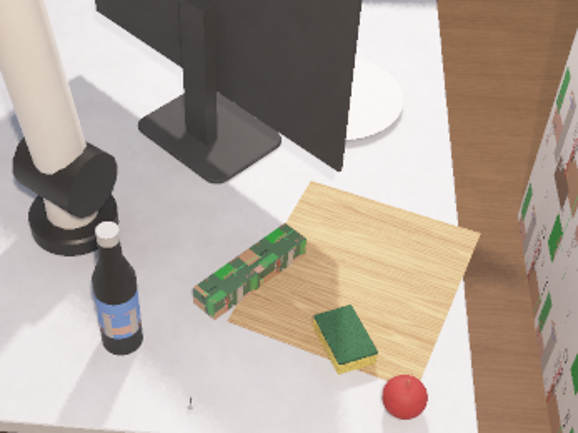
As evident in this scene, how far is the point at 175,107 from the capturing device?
1.721 m

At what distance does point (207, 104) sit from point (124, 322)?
1.482 ft

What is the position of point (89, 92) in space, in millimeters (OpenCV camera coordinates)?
(-370, -230, 1757)

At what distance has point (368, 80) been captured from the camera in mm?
1796

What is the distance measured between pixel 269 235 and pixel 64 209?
1.031 ft

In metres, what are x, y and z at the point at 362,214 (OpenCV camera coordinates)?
(0.118, -0.004, 1.566)

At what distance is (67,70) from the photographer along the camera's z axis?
5.905 feet

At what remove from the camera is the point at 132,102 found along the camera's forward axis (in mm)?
1742

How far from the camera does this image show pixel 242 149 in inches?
64.95

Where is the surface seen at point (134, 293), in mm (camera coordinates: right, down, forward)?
(-209, 105, 1276)

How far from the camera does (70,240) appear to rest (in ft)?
4.761

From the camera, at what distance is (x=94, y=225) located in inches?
58.08

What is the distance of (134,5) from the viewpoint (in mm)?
1640

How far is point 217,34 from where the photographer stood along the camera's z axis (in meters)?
1.508
